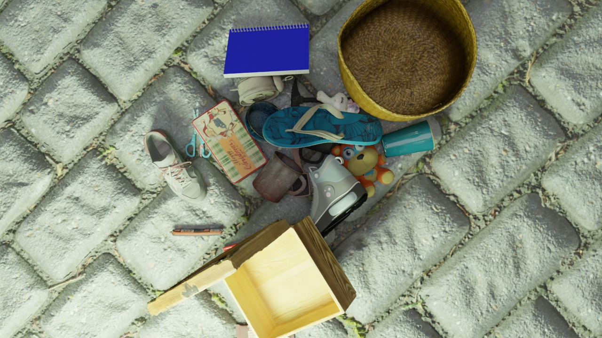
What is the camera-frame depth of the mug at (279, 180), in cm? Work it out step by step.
Edge pixels: (294, 161), (265, 198)
Actual size parallel to the image plane: about 12.3 cm
Size in the image = sqrt((294 - 265)^2 + (198 - 161)^2) = 47 px
Focal length: about 430 px
Depth = focal length * actual size / size in the image = 430 * 12.3 / 47 = 112.5 cm
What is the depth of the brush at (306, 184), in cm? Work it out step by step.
Edge pixels: (301, 148), (299, 196)
Actual size parallel to the image plane: about 12.8 cm
Size in the image = sqrt((301 - 299)^2 + (196 - 148)^2) = 48 px
Depth = focal length * actual size / size in the image = 430 * 12.8 / 48 = 114.7 cm
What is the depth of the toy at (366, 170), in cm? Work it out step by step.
Edge pixels: (335, 145), (374, 193)
Actual size parallel to the image plane: about 15.9 cm
Size in the image = sqrt((374 - 335)^2 + (193 - 145)^2) = 62 px
Depth = focal length * actual size / size in the image = 430 * 15.9 / 62 = 110.3 cm
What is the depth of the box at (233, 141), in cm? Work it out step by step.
Edge pixels: (208, 110), (251, 173)
Actual size parallel to the image plane: about 20.3 cm
Size in the image = sqrt((251 - 208)^2 + (173 - 110)^2) = 76 px
Depth = focal length * actual size / size in the image = 430 * 20.3 / 76 = 114.9 cm
